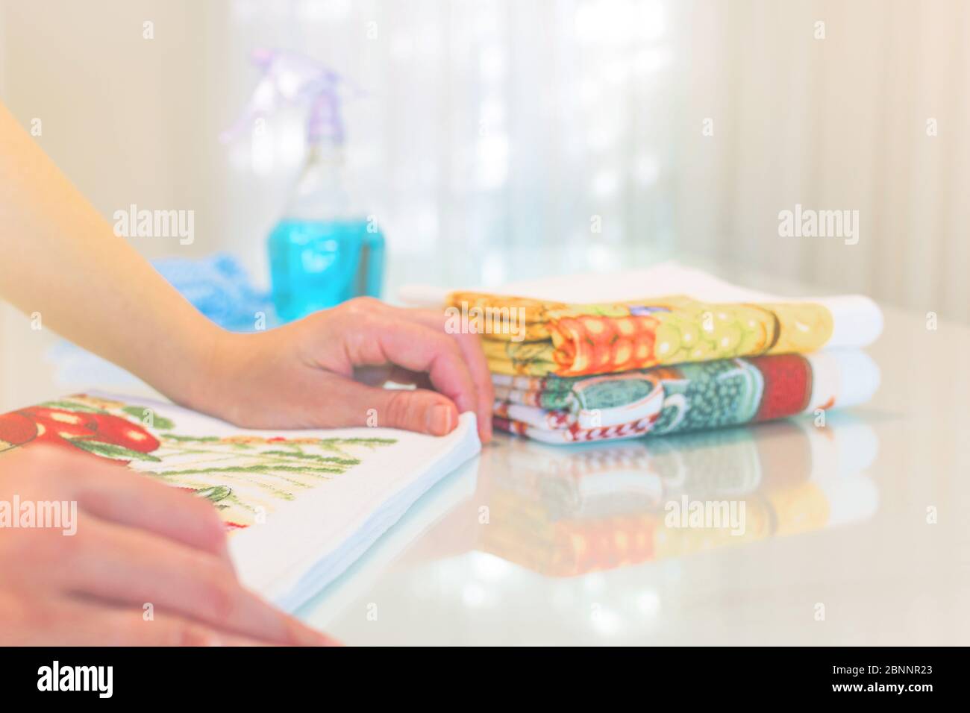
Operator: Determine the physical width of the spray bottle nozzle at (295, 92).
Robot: 0.088 m
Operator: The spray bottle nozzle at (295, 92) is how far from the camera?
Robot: 1.297 m
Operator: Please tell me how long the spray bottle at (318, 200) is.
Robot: 0.206 m
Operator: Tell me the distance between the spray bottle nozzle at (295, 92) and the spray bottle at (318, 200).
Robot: 0.090 m
